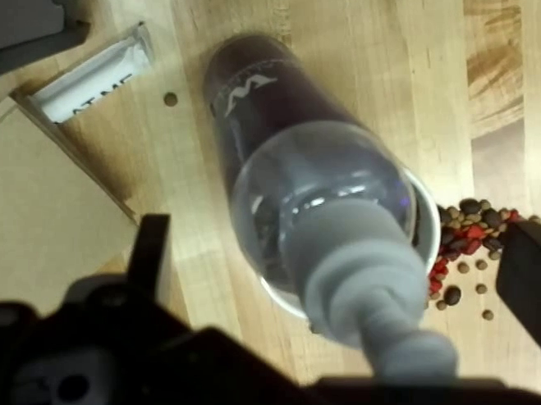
Operator: which one closer to camera, the spot at pixel [240, 361] or the spot at pixel [8, 79]?
Robot: The spot at pixel [240, 361].
Operator: what is distance of the white packet at [96, 77] to the camera
Robot: 27 cm.
Operator: how far between the spot at pixel [268, 2] and the white packet at [96, 77]
Robot: 9 cm.
Operator: Can you tell how far the spot at pixel [109, 216] is from the camera?
Robot: 27 cm.
Operator: How far does the spot at pixel [268, 2] lie from the point of view of this shot?
Robot: 27 cm.
